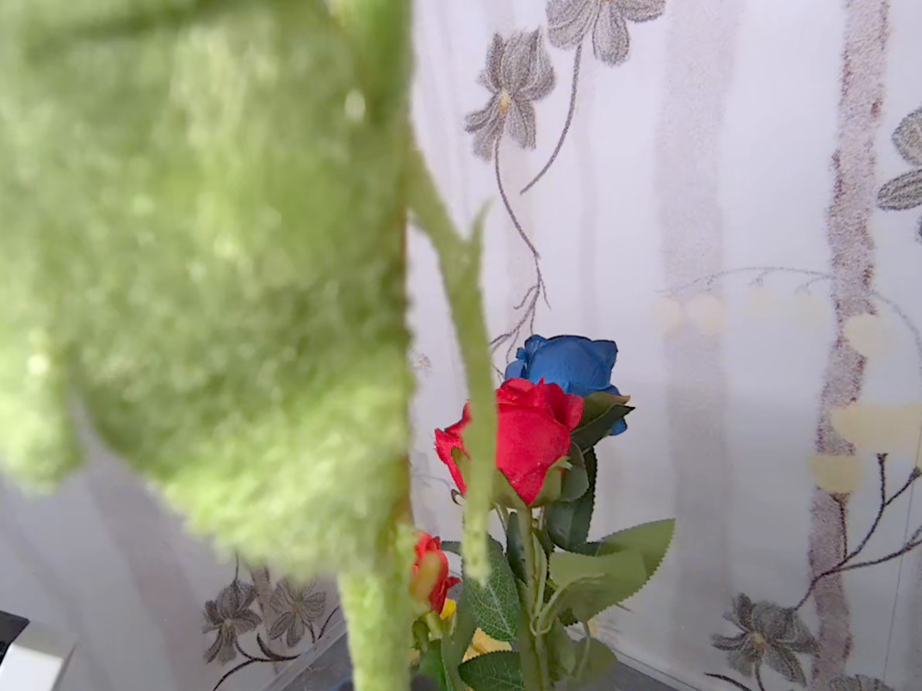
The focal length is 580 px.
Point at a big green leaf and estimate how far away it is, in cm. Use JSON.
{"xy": [597, 579], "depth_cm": 28.6}
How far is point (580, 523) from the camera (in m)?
0.296
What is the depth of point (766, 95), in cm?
44.6
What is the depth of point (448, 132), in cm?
64.6
